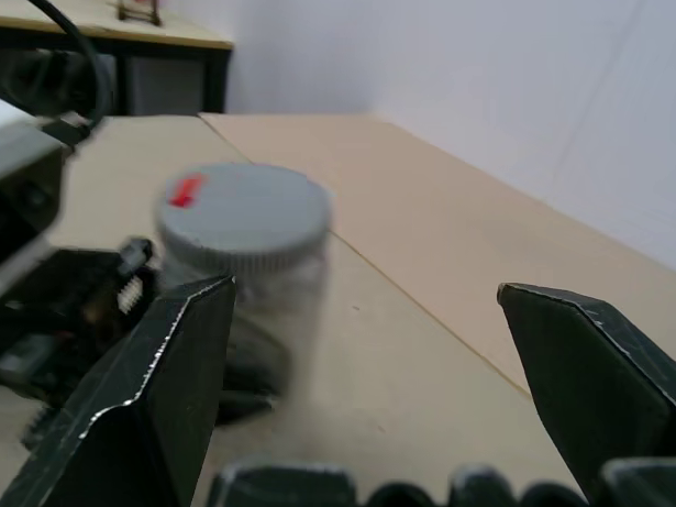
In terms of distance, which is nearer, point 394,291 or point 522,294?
point 522,294

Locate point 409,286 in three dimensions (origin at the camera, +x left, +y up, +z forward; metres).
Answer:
(-0.066, -0.030, 0.400)

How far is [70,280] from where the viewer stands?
14.3 cm

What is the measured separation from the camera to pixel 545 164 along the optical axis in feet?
2.168

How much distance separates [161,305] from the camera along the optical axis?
73mm

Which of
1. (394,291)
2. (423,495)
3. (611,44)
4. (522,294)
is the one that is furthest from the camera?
(611,44)

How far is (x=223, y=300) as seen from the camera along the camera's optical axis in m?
0.092

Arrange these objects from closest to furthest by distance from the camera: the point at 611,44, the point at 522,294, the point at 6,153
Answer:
the point at 522,294
the point at 6,153
the point at 611,44

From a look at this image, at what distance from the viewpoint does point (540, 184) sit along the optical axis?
673mm

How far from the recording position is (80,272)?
5.73 inches

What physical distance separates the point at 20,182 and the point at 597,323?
0.528ft

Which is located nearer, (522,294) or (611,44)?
(522,294)

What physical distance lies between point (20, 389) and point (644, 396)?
0.548 ft

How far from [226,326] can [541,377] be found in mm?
65

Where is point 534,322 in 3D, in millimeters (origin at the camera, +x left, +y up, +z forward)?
(-39, -14, 87)

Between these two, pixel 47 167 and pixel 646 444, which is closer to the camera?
pixel 646 444

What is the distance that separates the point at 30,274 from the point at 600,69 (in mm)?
685

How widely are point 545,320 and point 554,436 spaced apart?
21mm

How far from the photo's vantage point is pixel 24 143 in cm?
14.5

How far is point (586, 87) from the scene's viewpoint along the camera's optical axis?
1.960ft

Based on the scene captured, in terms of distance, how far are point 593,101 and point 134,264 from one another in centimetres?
64.9

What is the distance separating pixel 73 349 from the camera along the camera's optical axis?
0.148 m

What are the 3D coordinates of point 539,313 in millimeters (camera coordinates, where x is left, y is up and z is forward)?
(-39, -12, 85)
